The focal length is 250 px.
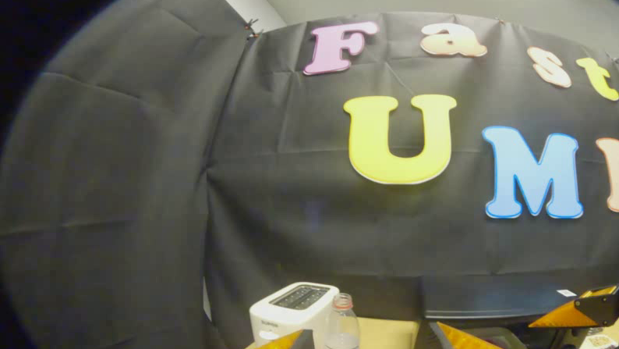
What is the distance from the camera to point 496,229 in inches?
21.26

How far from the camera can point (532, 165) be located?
20.90 inches

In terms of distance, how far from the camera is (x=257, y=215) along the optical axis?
2.732 feet

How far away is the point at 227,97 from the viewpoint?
1002mm

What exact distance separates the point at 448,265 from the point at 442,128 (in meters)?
0.469

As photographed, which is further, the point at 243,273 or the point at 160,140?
the point at 243,273

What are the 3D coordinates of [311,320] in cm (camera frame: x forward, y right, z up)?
(38.2, -0.9, -29.6)

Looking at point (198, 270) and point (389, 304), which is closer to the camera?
point (389, 304)

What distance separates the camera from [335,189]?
74.9 centimetres

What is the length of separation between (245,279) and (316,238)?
0.314 m

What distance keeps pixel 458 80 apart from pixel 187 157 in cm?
94.9

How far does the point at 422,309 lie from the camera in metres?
0.322

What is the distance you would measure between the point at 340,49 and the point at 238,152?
611mm

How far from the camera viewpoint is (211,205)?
2.776ft

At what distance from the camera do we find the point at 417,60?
30.02 inches

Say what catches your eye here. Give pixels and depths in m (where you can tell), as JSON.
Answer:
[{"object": "clear bottle", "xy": [341, 339]}, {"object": "white toaster", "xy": [291, 309], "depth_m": 0.413}, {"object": "oven", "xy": [486, 298], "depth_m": 0.304}]

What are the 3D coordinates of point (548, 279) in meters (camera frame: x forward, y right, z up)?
(0.322, 0.543, -0.251)

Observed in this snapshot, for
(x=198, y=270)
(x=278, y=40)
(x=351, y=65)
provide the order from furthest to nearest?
(x=278, y=40)
(x=351, y=65)
(x=198, y=270)
